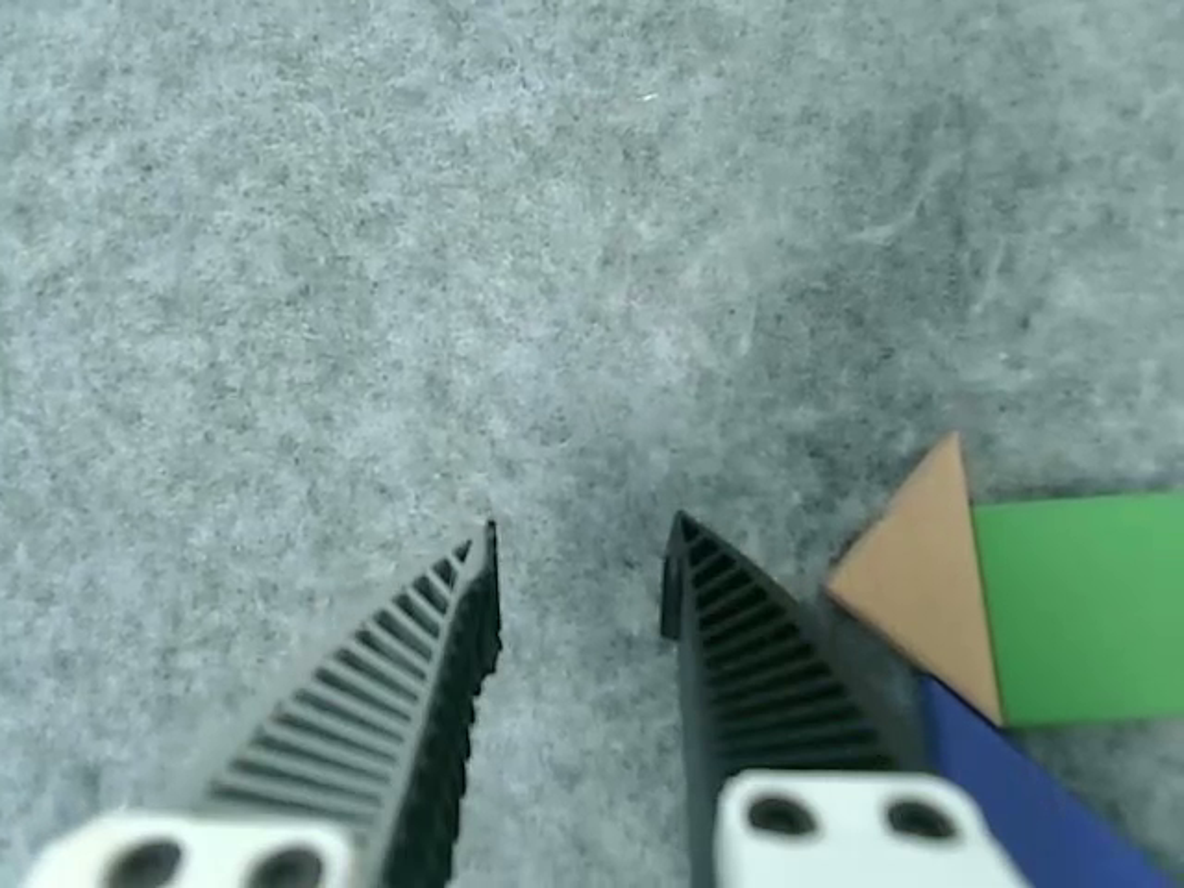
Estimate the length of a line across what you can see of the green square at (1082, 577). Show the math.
Actual size ≈ 3.5 cm
Edges: (1078, 500), (1090, 720)
Apparent size = √((1090 − 1078)² + (720 − 500)²) = 220 px
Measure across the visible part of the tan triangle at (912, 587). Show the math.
Actual size ≈ 2.3 cm
Edges: (838, 599), (979, 577)
Apparent size = √((979 − 838)² + (599 − 577)²) = 143 px
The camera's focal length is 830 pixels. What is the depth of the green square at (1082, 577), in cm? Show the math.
Distance from the camera = focal length × actual size / apparent size = 830 × 3.5 / 220 = 13.2 cm
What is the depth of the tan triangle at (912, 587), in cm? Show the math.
Distance from the camera = focal length × actual size / apparent size = 830 × 2.3 / 143 = 13.3 cm
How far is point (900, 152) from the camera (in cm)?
16.2
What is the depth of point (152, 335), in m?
0.172
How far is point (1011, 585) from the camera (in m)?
0.136
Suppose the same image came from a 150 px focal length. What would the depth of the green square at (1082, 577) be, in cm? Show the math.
Distance from the camera = focal length × actual size / apparent size = 150 × 3.5 / 220 = 2.4 cm
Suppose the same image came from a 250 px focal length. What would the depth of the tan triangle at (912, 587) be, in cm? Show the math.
Distance from the camera = focal length × actual size / apparent size = 250 × 2.3 / 143 = 4.0 cm
